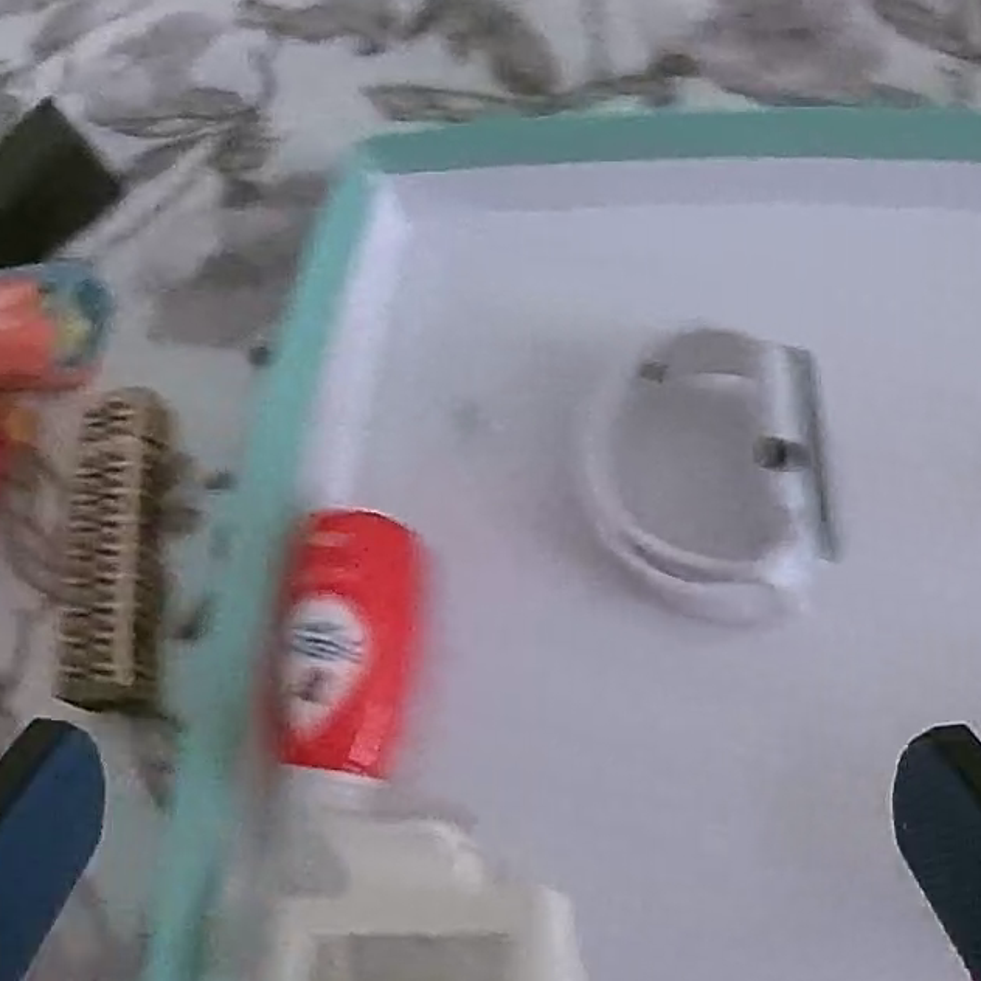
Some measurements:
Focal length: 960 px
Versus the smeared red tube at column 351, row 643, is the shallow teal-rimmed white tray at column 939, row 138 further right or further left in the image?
Right.
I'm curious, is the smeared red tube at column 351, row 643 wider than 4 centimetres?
Nope.
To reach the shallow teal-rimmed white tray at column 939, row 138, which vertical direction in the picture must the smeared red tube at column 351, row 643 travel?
Up.
